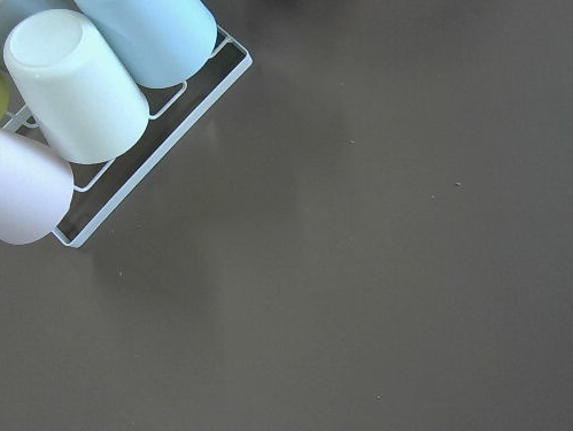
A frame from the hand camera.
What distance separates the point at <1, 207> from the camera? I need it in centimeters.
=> 30.7 cm.
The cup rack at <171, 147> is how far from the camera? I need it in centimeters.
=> 42.0 cm.
